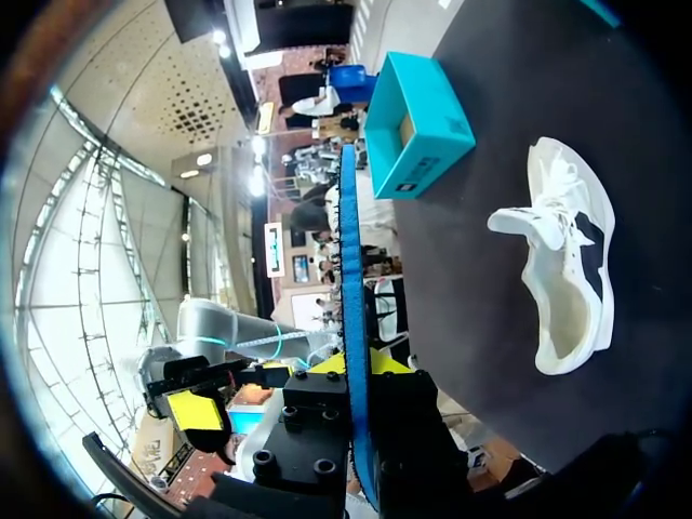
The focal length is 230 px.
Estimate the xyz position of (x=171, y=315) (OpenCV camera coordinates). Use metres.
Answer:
(-4.423, 1.148, 3.850)

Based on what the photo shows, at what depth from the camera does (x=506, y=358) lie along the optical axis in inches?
14.15

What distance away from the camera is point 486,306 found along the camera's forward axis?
0.43m

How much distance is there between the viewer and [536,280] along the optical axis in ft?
0.65

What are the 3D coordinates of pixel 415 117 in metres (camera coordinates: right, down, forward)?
(0.103, -0.280, 0.354)

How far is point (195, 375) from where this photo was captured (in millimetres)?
157

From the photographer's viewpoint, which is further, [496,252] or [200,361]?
[496,252]

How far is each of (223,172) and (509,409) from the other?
702.7 centimetres

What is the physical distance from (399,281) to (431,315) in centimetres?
85.8

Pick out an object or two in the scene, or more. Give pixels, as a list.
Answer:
- shoe (568,271)
- insole (350,313)

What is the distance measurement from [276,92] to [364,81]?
3.98m

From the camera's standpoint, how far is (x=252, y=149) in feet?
17.24

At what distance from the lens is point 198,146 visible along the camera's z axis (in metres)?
4.57

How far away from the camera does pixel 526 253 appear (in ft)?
1.01

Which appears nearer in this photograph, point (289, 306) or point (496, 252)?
point (496, 252)

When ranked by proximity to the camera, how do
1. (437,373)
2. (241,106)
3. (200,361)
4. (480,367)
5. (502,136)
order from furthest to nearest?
(241,106) > (437,373) > (480,367) > (502,136) > (200,361)

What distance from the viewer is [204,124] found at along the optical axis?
167.67 inches

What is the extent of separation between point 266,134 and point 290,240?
3.07 meters
